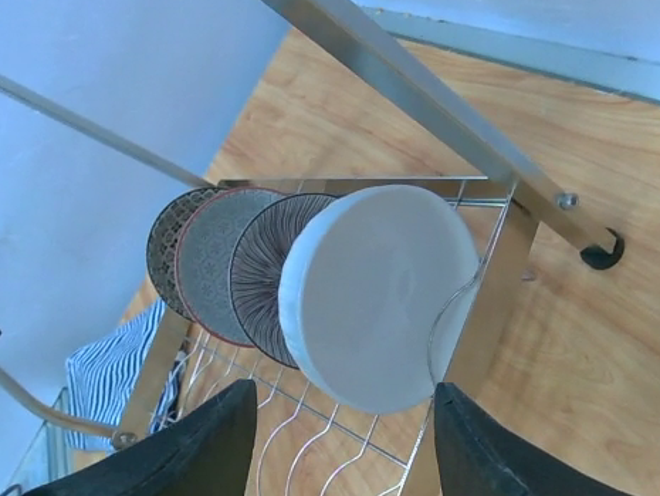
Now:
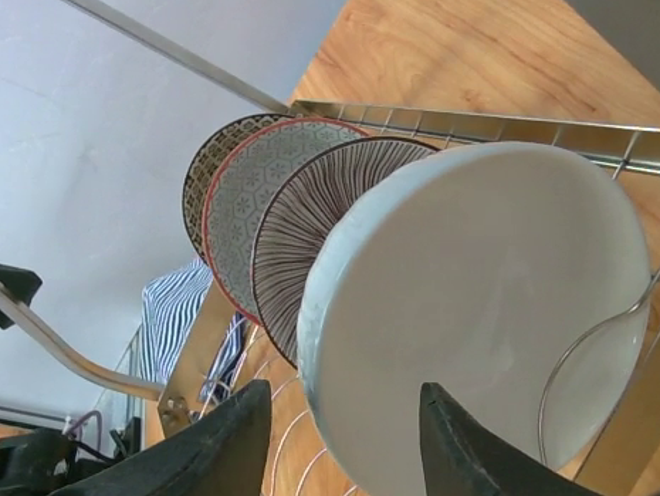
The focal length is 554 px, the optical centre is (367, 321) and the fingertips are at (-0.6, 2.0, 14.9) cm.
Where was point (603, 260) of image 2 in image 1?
[451, 252]
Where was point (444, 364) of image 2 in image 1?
[368, 334]
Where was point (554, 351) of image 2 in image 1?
[431, 311]
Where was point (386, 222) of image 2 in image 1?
[324, 242]
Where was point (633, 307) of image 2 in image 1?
[471, 281]
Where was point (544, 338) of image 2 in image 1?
[424, 302]
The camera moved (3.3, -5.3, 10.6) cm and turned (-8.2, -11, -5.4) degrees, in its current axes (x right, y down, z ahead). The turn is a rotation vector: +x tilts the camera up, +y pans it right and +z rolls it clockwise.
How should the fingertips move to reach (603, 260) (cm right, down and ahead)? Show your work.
Match in image 1: (451, 252)
Lens distortion: small
Corrected for the turn = (451, 252) rotated by (8.2, 11, 5.4) degrees = (579, 178)
Parallax in y = 178 − 260 = -82 px
Pixels from centre = 178 − 321 = -143 px
Depth = (focal length × move down − pixels from centre × move ahead) ÷ parallax = (554 × (-5.3) − (-143) × 10.6) ÷ (-82) = (-2936.2 − (-1515.8)) ÷ (-82) = -1420.4 ÷ (-82) = 17.3 cm
Right of the camera = (x − centre x) × depth ÷ focal length = (603 − 367) × 17.3 ÷ 554 = 7.4 cm
Down from the camera = (y − centre y) × depth ÷ focal length = (260 − 321) × 17.3 ÷ 554 = -1.9 cm
Offset = (right, down, depth) − fingertips = (7.4, -1.9, 17.3) − (-0.6, 2.0, 14.9) = (8.0, -3.9, 2.4) cm
Would the fingertips close on that exact spot? no
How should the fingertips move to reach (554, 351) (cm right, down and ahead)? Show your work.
Match in image 1: (431, 311)
Lens distortion: small
Corrected for the turn = (431, 311) rotated by (8.2, 11, 5.4) degrees = (549, 240)
Parallax in y = 240 − 351 = -111 px
Pixels from centre = 240 − 321 = -81 px
Depth = (focal length × move down − pixels from centre × move ahead) ÷ parallax = (554 × (-5.3) − (-81) × 10.6) ÷ (-111) = (-2936.2 − (-858.6)) ÷ (-111) = -2077.6 ÷ (-111) = 18.7 cm
Right of the camera = (x − centre x) × depth ÷ focal length = (554 − 367) × 18.7 ÷ 554 = 6.3 cm
Down from the camera = (y − centre y) × depth ÷ focal length = (351 − 321) × 18.7 ÷ 554 = 1.0 cm
Offset = (right, down, depth) − fingertips = (6.3, 1.0, 18.7) − (-0.6, 2.0, 14.9) = (6.9, -1.0, 3.8) cm
Would the fingertips close on that exact spot? no
